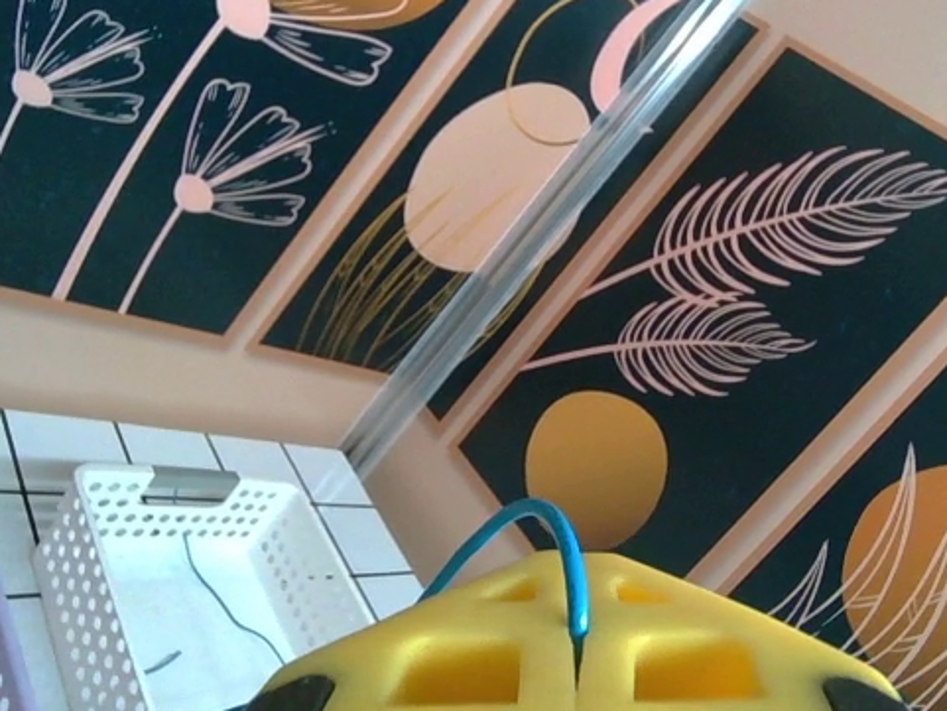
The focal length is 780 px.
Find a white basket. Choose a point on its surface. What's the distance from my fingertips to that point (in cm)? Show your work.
Where the fingertips would meet: pixel (570, 593), depth ≈ 9.4 cm
White basket: pixel (154, 511), depth ≈ 62.6 cm
Ahead = object depth - fingertip depth = 62.6 - 9.4 = 53.2 cm
Right of the fingertips ≈ -32.9 cm
Down from the fingertips ≈ 12.9 cm
Straight-line distance = sqrt(ahead^2 + right^2 + down^2) = sqrt(53.2^2 + (-32.9)^2 + 12.9^2) = 63.9 cm
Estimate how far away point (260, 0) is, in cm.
60.0
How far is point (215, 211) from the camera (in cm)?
69.3
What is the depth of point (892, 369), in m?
0.732
